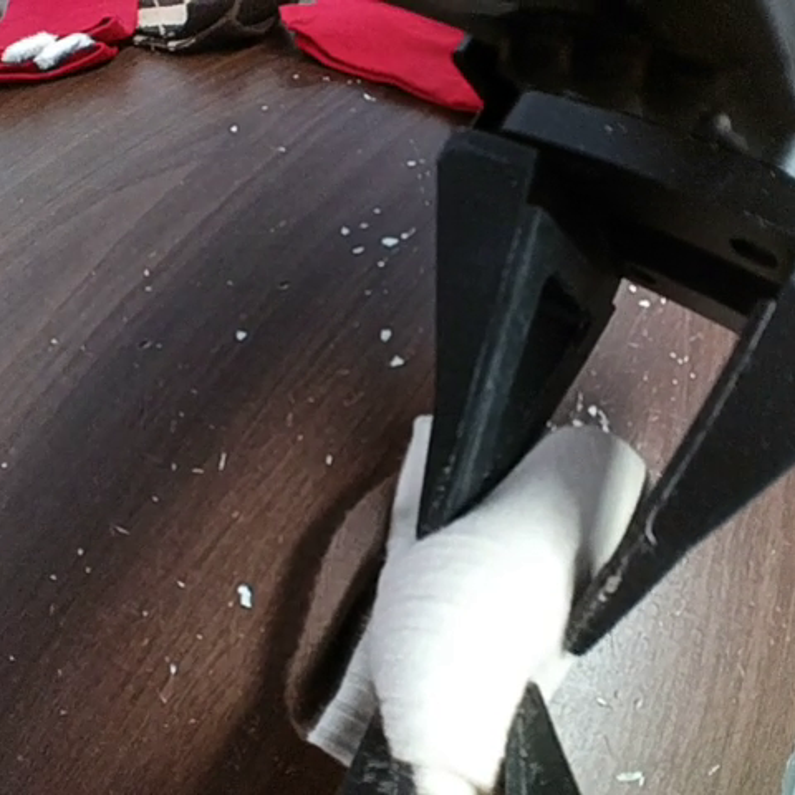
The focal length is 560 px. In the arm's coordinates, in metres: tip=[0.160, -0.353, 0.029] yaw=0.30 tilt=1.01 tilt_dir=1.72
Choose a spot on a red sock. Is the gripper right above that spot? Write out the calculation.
Red sock: pixel (373, 40)
Where the gripper would land: (457, 698)
Offset right in the picture ≈ -0.044 m
Offset up in the picture ≈ 0.282 m
Picture right, in the arm's axes = (cos(yaw), sin(yaw)) = (cos(0.30), sin(0.30)) = (0.955, 0.296)
Picture up, in the arm's axes = (-sin(yaw), cos(yaw)) = (-0.296, 0.955)
Move = offset right × picture right + offset up × picture up = -0.044 × (0.955, 0.296) + 0.282 × (-0.296, 0.955) = (-0.125, 0.256) m
New position = tip + move = (0.160, -0.353) + (-0.125, 0.256) = (0.035, -0.097) m
Length of the move = √((-0.125)² + 0.256²) = 0.285 m
Lined up (within 0.02 m)? 0.285 ≥ 0.02, so no
